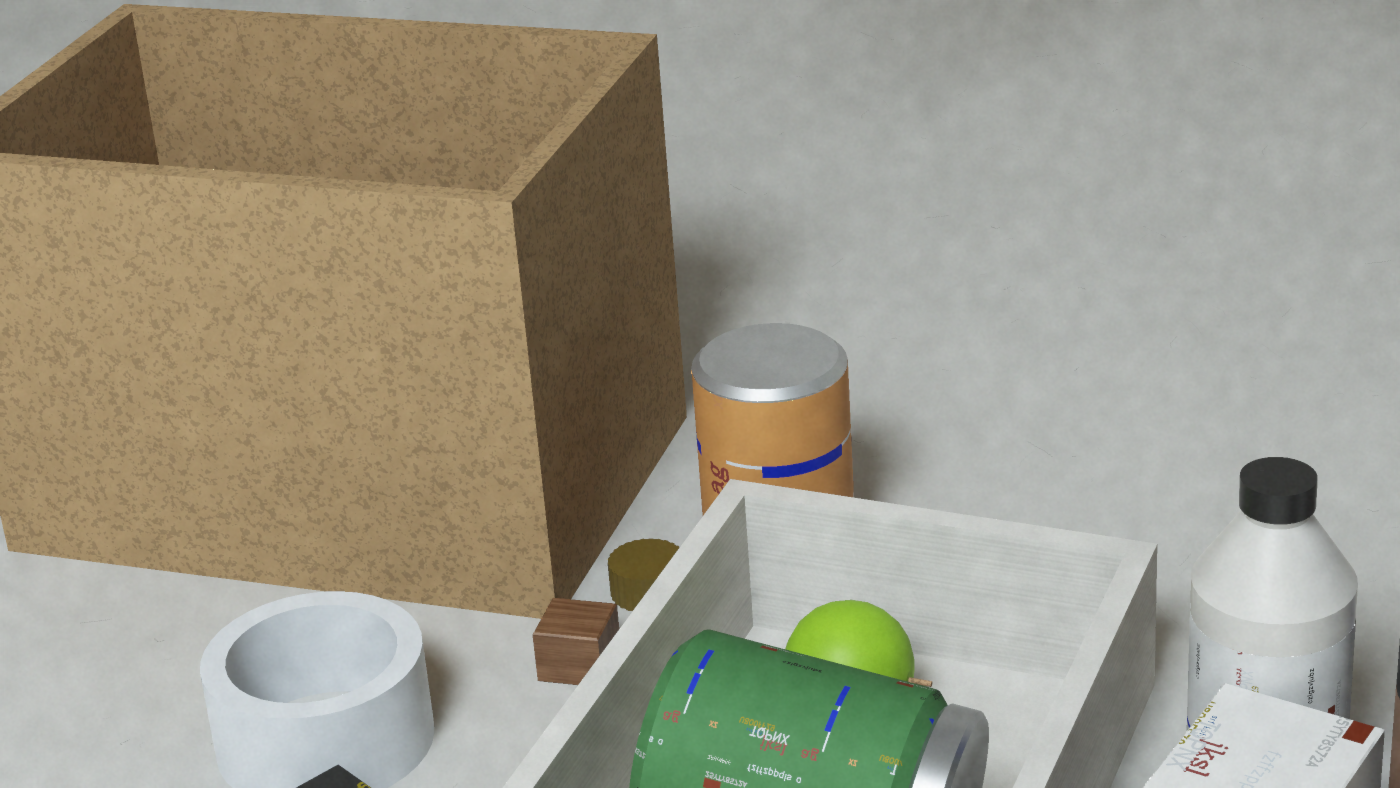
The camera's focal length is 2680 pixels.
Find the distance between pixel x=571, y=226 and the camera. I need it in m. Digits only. 1.25
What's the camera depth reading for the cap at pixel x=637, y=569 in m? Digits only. 1.28
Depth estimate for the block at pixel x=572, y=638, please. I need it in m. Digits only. 1.22
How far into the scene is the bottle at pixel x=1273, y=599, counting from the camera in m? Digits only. 1.05
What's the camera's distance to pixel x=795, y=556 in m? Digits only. 1.23
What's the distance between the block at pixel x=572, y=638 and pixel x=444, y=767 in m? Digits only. 0.08
